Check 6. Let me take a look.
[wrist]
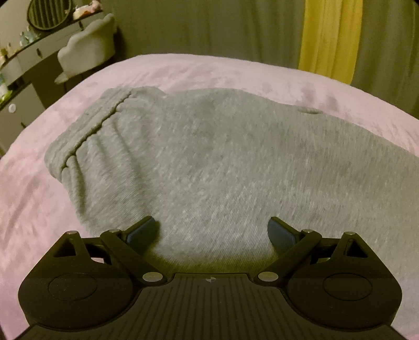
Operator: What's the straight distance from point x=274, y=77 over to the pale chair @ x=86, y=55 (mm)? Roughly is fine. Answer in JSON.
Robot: {"result_mm": 1221}
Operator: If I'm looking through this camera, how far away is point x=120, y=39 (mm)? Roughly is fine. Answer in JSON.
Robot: {"result_mm": 1190}
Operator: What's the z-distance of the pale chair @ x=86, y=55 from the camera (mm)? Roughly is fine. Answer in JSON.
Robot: {"result_mm": 906}
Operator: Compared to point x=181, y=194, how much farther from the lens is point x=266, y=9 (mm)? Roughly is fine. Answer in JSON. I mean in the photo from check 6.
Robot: {"result_mm": 577}
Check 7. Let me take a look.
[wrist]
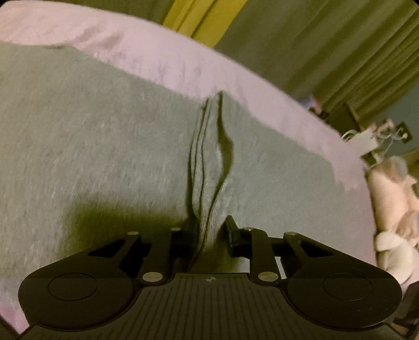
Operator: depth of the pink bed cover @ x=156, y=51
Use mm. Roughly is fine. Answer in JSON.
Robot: {"result_mm": 261}
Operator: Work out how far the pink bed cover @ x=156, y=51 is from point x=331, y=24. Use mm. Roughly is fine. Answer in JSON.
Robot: {"result_mm": 1097}
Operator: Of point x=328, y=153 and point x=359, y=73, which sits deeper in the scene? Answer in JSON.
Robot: {"result": "point x=359, y=73"}
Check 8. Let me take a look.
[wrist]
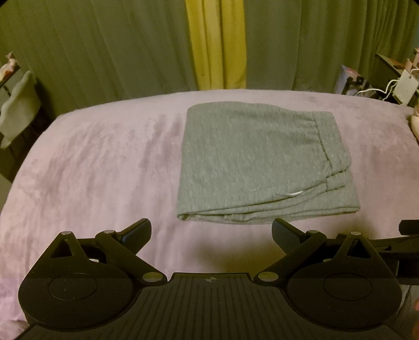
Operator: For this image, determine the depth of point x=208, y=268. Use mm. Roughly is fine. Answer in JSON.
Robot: {"result_mm": 297}
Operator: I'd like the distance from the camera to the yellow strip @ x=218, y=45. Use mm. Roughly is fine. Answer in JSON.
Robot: {"result_mm": 951}
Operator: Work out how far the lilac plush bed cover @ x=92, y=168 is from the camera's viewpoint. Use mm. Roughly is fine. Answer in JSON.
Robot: {"result_mm": 425}
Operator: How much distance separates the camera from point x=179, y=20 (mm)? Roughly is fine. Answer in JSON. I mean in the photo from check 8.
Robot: {"result_mm": 844}
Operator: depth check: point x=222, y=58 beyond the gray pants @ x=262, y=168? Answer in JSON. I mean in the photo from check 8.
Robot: {"result": true}
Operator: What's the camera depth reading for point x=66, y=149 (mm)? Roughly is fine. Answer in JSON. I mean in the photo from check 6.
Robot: {"result_mm": 157}
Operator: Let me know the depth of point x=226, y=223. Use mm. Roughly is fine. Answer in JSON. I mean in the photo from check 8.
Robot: {"result_mm": 336}
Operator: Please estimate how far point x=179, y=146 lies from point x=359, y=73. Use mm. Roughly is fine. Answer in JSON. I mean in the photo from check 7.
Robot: {"result_mm": 1465}
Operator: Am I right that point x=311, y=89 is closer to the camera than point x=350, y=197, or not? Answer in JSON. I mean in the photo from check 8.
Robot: {"result": false}
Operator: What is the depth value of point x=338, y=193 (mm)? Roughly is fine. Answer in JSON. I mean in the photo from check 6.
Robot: {"result_mm": 152}
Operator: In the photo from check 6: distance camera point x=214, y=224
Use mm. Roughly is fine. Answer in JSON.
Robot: {"result_mm": 146}
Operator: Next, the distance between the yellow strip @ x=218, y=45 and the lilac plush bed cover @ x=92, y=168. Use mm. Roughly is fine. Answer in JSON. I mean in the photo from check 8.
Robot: {"result_mm": 948}
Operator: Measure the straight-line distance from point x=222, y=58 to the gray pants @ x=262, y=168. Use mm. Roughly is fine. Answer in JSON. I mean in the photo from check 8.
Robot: {"result_mm": 955}
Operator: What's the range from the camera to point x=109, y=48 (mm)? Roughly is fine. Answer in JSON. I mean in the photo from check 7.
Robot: {"result_mm": 217}
